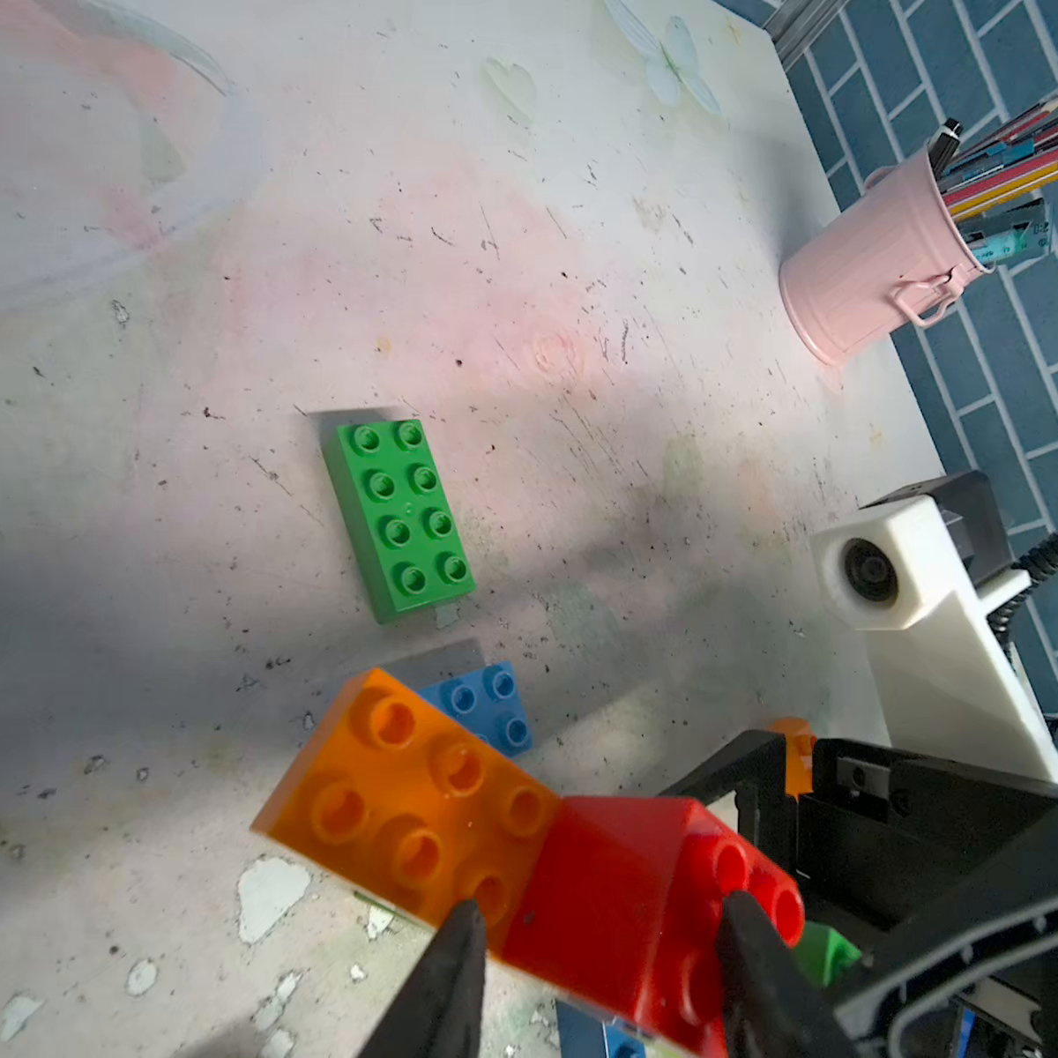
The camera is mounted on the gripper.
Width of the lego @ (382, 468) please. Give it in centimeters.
Maybe 3.4 centimeters.

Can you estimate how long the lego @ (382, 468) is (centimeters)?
It's 6.3 centimeters long.

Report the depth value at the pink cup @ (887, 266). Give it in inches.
The camera is 16.0 inches from the pink cup @ (887, 266).

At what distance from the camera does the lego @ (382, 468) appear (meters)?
The lego @ (382, 468) sits about 0.206 meters away.

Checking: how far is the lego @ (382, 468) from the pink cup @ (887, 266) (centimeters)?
I get 37.7 centimeters.

